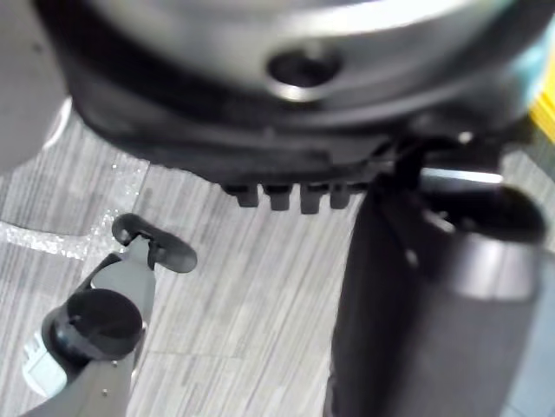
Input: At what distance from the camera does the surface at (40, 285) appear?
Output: approx. 58.0 cm
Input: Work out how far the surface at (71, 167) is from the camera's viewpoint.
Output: approx. 53.3 cm
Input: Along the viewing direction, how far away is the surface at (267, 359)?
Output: approx. 87.9 cm
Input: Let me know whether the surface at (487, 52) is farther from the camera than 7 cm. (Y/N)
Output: N
